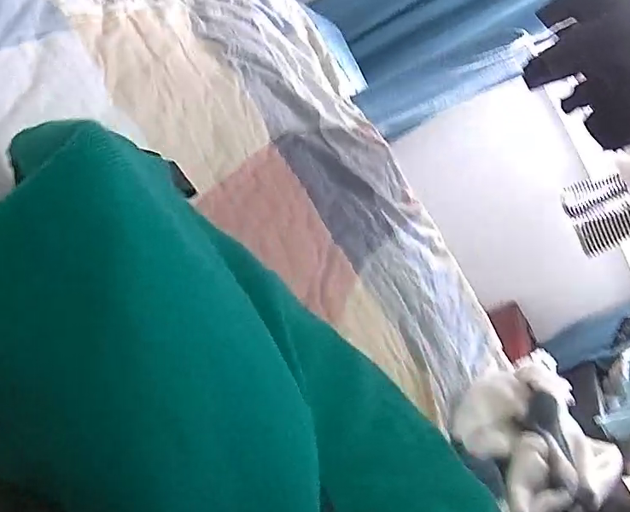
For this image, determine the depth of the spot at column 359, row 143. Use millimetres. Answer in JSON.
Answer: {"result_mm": 1021}
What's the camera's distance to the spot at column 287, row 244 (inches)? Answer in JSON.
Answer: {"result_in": 26.9}
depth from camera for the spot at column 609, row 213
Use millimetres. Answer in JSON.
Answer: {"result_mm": 2001}
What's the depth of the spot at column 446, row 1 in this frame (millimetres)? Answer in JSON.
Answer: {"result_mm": 2228}
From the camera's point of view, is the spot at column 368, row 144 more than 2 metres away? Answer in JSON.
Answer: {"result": false}
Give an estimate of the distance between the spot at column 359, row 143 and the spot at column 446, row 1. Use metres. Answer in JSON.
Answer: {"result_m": 1.495}
